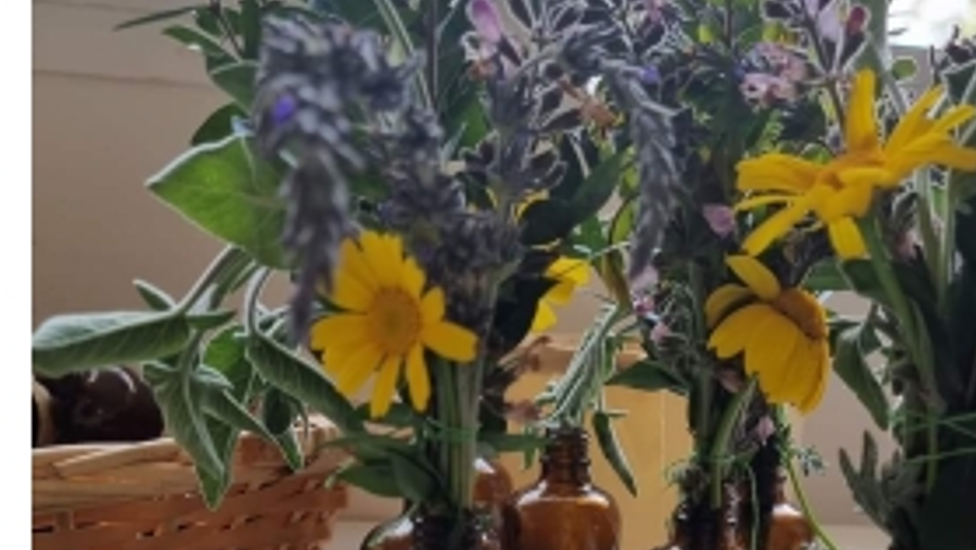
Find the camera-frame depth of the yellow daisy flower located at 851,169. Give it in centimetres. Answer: Looks like 40.6 cm.
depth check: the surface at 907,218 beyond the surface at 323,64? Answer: Yes.
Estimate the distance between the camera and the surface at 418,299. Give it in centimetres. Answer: Looks like 39.5 cm.
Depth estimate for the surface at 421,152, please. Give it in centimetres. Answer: Somewhere near 39.1 cm.
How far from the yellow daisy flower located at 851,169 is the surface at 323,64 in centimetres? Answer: It comes to 12.3 cm.
